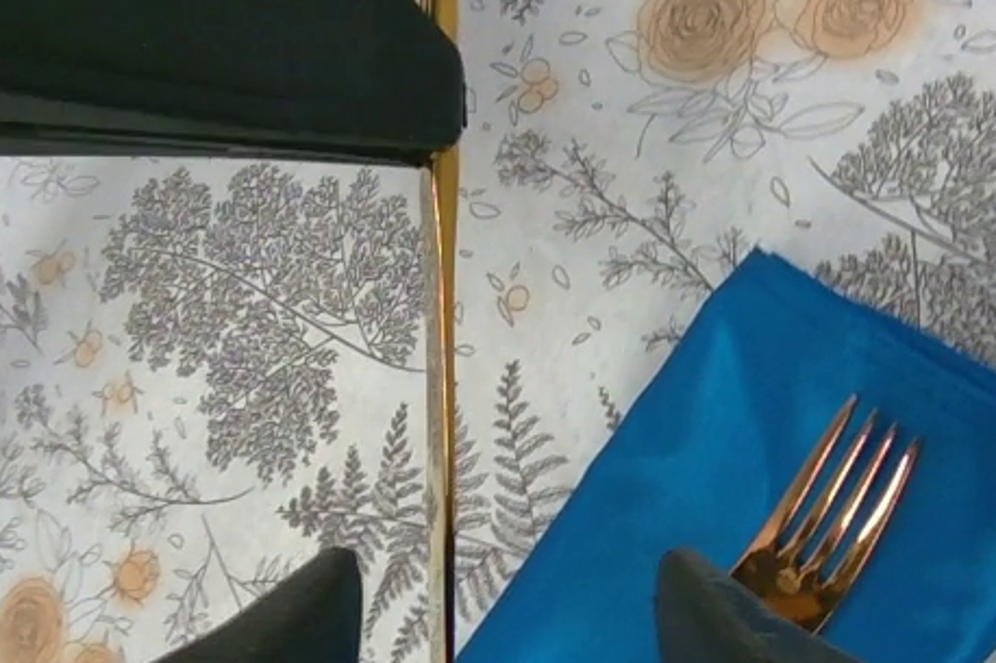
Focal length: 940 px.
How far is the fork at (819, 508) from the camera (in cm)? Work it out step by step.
True span ≈ 2.2 cm
Edges: (789, 488), (876, 545)
Apparent span = √((876 - 789)² + (545 - 488)²) = 104 px
Depth = focal length × true span / apparent span = 940 × 2.2 / 104 = 19.9 cm
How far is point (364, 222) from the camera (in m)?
0.302
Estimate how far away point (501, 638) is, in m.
0.236
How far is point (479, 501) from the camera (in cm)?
26.2
